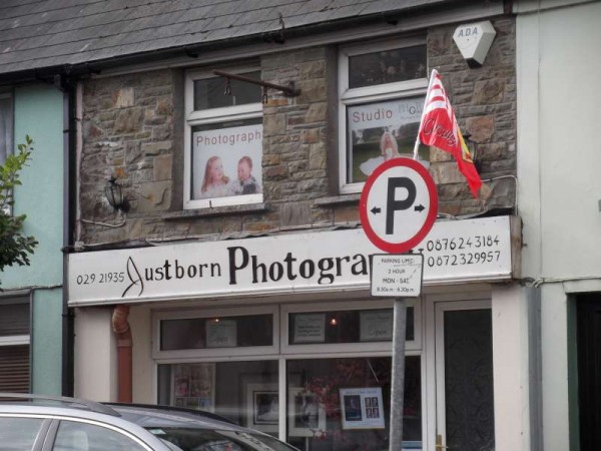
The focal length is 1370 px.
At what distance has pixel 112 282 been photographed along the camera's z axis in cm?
1484

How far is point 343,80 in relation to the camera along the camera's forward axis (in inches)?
555

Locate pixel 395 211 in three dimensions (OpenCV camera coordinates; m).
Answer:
(0.65, -0.09, 9.37)

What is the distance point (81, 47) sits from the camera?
616 inches

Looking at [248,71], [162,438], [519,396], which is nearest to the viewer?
[162,438]

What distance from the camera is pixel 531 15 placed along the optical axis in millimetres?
12844

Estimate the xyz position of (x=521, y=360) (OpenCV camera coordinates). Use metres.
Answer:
(2.00, 1.22, 12.46)

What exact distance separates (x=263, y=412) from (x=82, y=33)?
4.86 m

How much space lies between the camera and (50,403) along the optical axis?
8.39m

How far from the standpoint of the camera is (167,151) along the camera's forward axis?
48.8 ft

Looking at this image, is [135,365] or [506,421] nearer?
[506,421]

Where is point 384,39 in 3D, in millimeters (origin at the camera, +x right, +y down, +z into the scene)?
(841, -1868, 13805)

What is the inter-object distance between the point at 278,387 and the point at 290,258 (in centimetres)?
167

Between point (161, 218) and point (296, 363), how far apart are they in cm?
211

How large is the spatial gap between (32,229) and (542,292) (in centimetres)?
613

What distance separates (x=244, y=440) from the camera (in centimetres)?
856

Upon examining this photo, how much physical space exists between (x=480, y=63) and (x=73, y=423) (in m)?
6.41

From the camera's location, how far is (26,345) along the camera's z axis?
15688 mm

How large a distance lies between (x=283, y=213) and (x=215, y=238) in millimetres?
815

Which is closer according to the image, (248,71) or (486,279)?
(486,279)

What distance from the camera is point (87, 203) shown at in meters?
15.3

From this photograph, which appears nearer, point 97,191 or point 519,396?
point 519,396

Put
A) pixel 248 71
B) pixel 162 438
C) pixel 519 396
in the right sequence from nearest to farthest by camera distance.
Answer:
pixel 162 438 → pixel 519 396 → pixel 248 71
